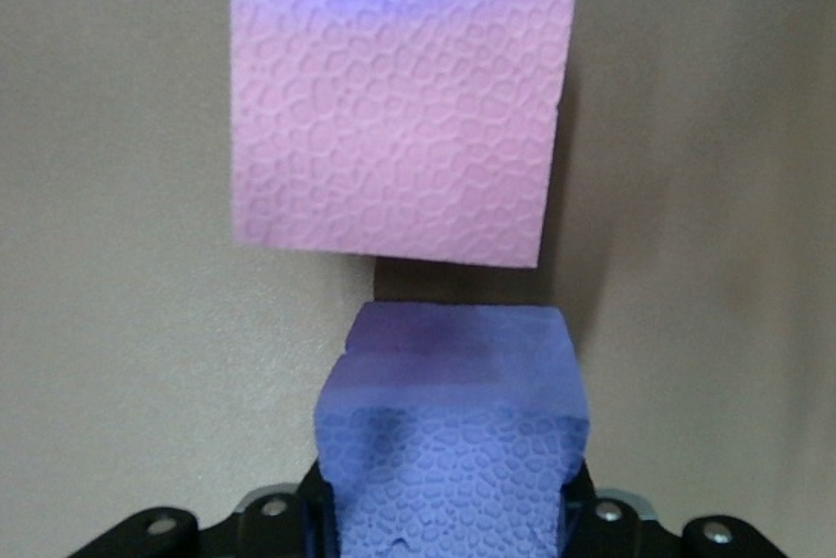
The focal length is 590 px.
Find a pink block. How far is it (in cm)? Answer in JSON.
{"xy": [398, 70], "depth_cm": 10.6}
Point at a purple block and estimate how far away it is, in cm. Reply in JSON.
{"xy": [451, 413], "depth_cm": 11.9}
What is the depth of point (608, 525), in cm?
11.1
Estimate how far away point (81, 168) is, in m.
0.162
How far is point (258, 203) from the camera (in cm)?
10.9
